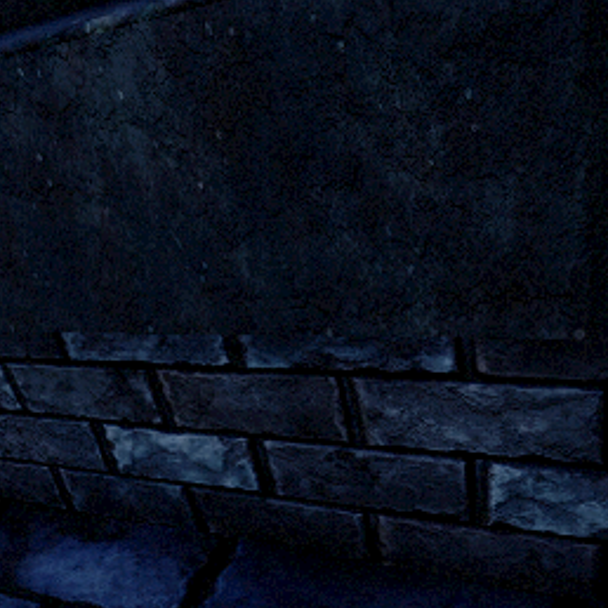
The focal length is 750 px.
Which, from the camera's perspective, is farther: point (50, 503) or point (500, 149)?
point (50, 503)

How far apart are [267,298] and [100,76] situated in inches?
16.9

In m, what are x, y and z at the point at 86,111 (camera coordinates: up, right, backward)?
(0.30, -0.35, -1.16)

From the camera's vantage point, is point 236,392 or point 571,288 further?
point 236,392

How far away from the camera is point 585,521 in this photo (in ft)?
4.20

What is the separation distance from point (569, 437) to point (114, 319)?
2.49 ft

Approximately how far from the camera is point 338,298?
1.19 m

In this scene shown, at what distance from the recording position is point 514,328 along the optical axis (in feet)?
3.72

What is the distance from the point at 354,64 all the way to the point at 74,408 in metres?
0.93

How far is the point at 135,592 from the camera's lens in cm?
149

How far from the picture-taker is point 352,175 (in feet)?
3.57

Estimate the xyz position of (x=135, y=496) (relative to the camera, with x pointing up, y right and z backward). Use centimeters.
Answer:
(-43, -38, -163)

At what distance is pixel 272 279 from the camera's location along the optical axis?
121 centimetres

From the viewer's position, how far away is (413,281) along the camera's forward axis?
3.75ft

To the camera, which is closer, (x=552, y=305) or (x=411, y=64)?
(x=411, y=64)

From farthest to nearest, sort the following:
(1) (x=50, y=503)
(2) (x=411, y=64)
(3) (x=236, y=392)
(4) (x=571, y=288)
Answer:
(1) (x=50, y=503) > (3) (x=236, y=392) > (4) (x=571, y=288) > (2) (x=411, y=64)

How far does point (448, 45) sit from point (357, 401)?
571 millimetres

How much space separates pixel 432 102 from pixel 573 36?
16cm

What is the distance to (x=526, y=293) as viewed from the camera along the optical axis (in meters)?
1.10

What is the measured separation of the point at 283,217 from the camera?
1151 mm

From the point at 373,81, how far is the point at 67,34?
0.46 meters

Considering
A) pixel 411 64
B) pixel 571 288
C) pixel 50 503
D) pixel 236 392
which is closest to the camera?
pixel 411 64

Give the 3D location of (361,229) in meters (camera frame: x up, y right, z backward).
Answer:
(0.10, 0.07, -1.12)
